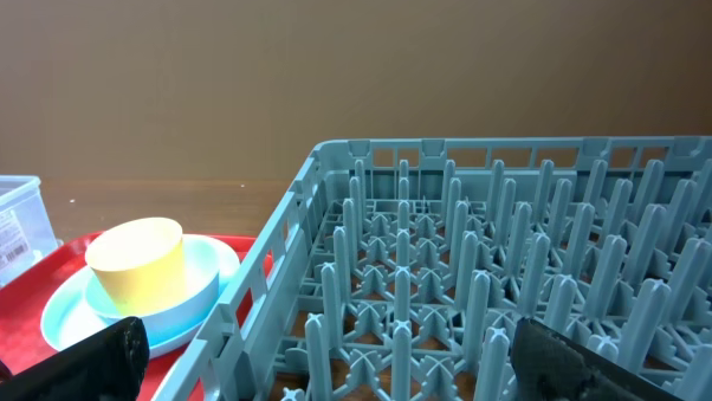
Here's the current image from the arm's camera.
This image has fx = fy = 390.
(1) What's the fingertip-to-target distance if the target is the cup near (x=134, y=263)?
A: 25.8 cm
B: 37.0 cm
Solution: A
